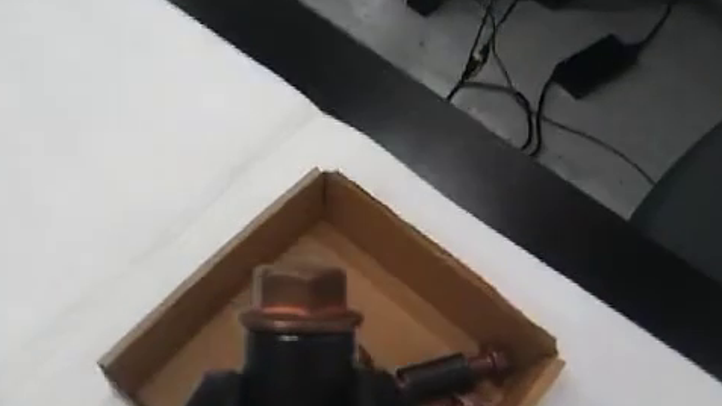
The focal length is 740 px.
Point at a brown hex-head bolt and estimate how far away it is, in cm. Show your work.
Position in the image: (295, 299)
Edge pixels: (301, 264), (301, 332)
Size in pixels = 332 - 264 = 68 px
True size ≈ 1.1 cm
Depth = focal length * true size / size in pixels = 740 * 1.1 / 68 = 12.0 cm
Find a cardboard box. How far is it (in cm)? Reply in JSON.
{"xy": [427, 306], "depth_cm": 38.1}
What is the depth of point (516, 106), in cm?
137.0
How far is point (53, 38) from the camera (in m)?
0.476
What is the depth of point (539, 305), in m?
0.398
